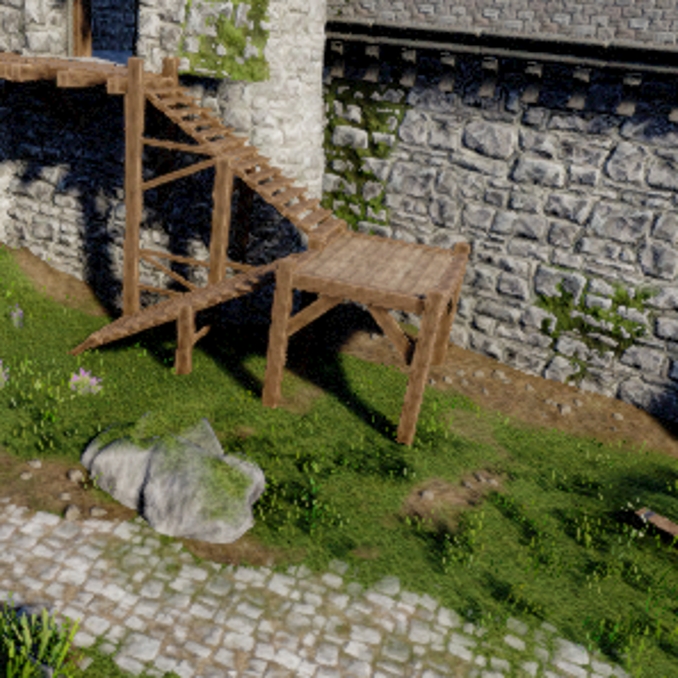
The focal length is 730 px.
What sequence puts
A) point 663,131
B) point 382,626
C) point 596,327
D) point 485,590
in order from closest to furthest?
point 382,626 → point 485,590 → point 663,131 → point 596,327

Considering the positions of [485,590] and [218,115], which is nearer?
[485,590]

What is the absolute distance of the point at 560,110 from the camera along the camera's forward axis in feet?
57.0

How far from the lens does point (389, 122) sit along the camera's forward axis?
19.4 m

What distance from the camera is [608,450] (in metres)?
16.8

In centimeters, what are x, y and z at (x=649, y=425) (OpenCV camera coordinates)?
(687, 205, 1771)

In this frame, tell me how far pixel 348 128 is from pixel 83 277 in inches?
331

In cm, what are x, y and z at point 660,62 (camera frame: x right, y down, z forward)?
(616, -536, 1592)

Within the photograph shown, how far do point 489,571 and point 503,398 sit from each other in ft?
20.9

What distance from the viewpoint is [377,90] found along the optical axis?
1932cm

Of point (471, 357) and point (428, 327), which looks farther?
point (471, 357)

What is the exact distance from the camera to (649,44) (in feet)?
51.9

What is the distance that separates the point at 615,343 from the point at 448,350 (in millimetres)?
3819

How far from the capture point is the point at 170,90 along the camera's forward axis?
672 inches

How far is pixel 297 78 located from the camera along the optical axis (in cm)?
1788

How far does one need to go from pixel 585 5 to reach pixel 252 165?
7445 mm

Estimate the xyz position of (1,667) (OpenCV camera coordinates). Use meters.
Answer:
(-3.96, 3.85, 7.83)

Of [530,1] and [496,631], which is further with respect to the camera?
[530,1]

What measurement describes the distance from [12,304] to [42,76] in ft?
19.0

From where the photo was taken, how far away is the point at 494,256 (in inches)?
746

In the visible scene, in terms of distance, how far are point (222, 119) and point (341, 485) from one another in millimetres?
9492

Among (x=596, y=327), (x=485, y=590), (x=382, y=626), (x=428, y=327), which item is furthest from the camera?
(x=596, y=327)

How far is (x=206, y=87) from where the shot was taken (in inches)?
725
